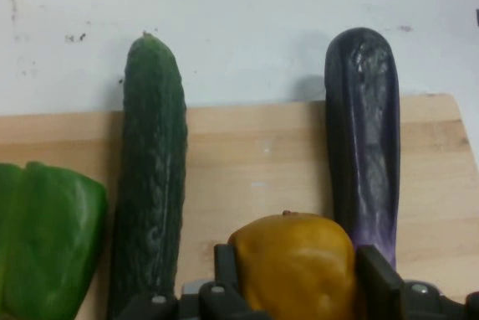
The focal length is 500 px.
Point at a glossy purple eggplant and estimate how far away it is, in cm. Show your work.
Position in the image: (360, 72)
Opposite edges: (327, 149), (398, 147)
Size in the image = √((398 − 327)² + (149 − 147)²) = 71 px
Real size ≈ 4.2 cm
Distance = focal length × real size ÷ size in the image = 500 × 4.2 ÷ 71 = 29.6 cm
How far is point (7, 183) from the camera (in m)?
0.242
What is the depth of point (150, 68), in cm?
28.4
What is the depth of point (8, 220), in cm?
23.6
